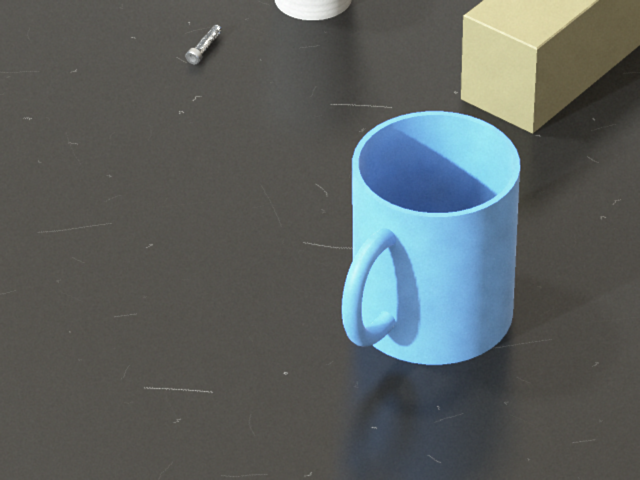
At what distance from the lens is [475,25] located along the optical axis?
158.3 cm

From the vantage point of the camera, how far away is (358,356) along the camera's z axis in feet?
4.789

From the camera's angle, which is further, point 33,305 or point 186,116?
point 186,116

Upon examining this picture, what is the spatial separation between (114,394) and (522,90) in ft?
1.029

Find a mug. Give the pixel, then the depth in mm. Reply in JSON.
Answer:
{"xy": [432, 259], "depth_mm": 1407}

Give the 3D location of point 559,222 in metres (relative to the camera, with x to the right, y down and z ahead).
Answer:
(0.133, -0.010, 1.540)

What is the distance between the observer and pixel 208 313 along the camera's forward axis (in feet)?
4.877

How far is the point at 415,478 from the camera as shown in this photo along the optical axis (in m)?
1.392

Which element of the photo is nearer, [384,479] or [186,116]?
[384,479]

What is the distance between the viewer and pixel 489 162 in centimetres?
145.5

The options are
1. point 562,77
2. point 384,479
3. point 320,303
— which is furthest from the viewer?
point 562,77

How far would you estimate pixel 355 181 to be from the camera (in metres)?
1.414

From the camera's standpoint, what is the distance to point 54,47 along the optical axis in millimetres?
1668

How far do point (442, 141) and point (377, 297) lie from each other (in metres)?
0.092

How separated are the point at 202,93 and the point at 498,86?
0.176 m

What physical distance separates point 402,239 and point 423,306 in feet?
0.146

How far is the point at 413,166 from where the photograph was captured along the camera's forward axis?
1472 mm

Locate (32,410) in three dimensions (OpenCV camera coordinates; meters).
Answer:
(-0.148, 0.088, 1.431)
